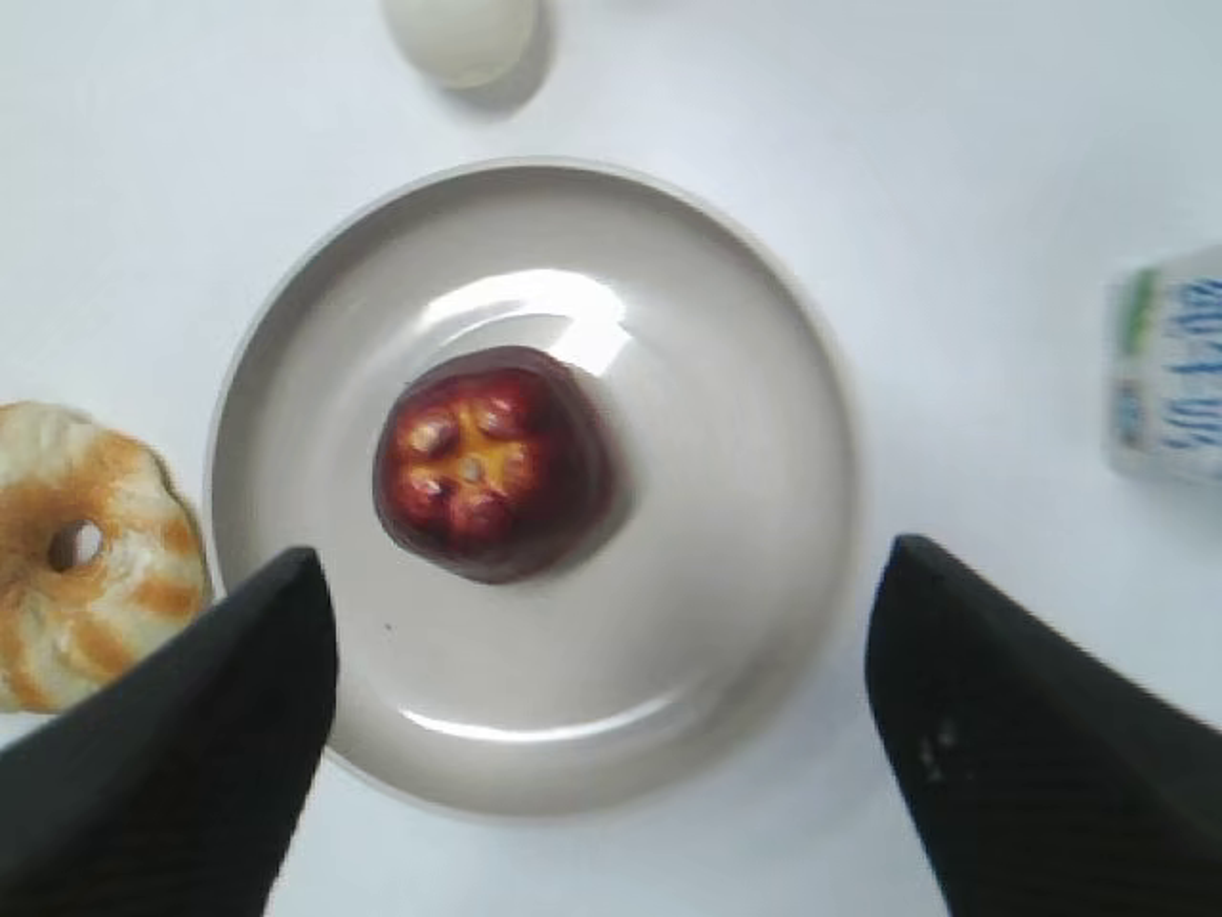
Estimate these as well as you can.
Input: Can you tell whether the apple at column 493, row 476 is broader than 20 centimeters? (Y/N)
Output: N.
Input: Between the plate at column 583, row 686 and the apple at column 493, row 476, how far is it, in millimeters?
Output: 80
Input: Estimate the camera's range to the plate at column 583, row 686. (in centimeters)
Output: 30.5
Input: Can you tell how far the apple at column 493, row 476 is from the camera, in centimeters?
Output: 27.5
